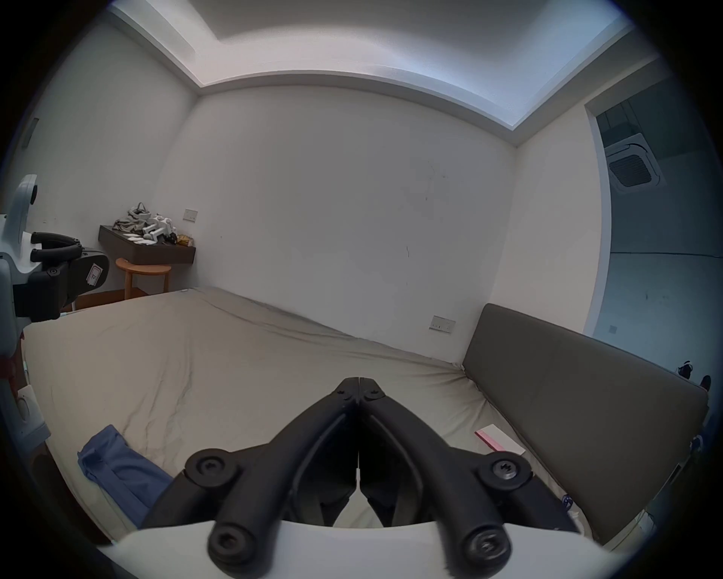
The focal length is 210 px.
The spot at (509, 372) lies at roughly 87 centimeters from the camera.
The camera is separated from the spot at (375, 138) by 128 centimeters.
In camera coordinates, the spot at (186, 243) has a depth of 131 centimeters.
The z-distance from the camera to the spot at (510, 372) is 86 centimeters.
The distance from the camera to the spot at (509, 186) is 128 centimeters.
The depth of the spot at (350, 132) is 128 centimeters.
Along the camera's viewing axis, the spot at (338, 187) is 133 centimeters out.
